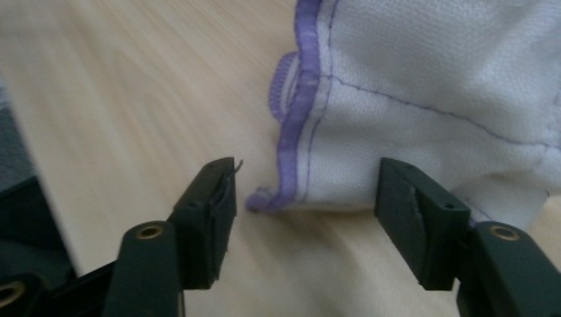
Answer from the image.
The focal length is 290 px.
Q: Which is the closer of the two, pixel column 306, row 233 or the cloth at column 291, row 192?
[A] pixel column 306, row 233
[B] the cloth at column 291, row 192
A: [B] the cloth at column 291, row 192
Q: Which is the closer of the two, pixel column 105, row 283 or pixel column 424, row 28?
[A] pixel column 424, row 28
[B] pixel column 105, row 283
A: [B] pixel column 105, row 283
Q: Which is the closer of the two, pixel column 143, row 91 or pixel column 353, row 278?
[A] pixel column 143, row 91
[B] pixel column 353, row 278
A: [B] pixel column 353, row 278
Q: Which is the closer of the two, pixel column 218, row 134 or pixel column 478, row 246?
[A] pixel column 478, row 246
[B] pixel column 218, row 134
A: [A] pixel column 478, row 246
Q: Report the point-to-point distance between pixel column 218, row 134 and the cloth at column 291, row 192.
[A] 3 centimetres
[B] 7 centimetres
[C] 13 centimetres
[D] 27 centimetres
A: [B] 7 centimetres
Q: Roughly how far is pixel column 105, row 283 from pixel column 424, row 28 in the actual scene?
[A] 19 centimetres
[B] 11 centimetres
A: [B] 11 centimetres
